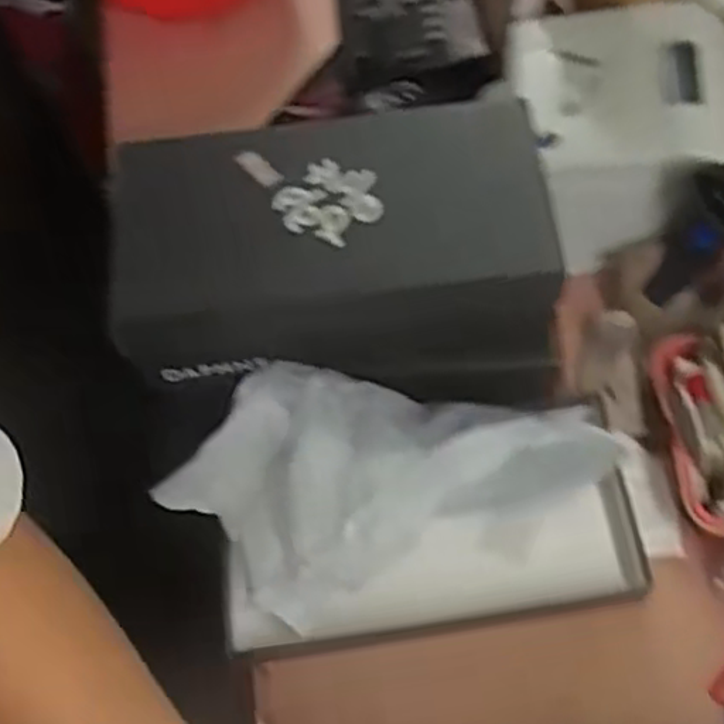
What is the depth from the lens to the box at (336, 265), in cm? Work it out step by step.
Edges: (110, 246), (561, 246)
Actual size across the line of sight ≈ 33.5 cm
Size in the image = 561 - 110 = 451 px
Focal length ≈ 900 px
Distance = focal length × actual size / size in the image = 900 × 33.5 / 451 = 66.9 cm
